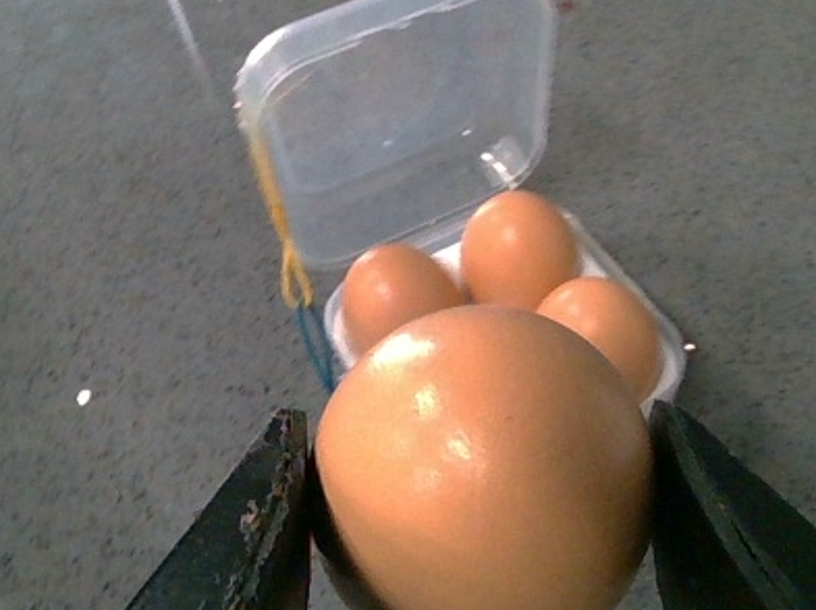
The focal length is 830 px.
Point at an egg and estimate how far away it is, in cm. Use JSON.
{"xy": [484, 459], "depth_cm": 8.3}
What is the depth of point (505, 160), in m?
0.32
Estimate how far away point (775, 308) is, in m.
0.31
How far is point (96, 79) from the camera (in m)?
0.49
